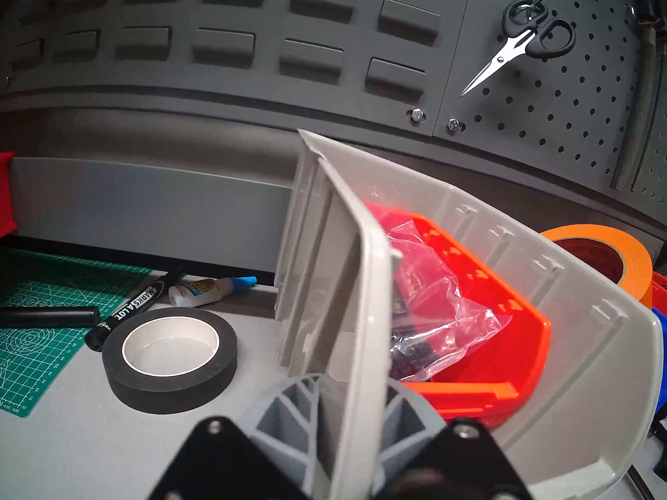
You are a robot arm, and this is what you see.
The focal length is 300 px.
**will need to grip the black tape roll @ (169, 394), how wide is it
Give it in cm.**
roughly 10.6 cm

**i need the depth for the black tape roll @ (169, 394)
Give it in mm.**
roughly 207 mm

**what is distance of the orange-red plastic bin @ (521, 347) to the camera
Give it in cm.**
roughly 15.2 cm

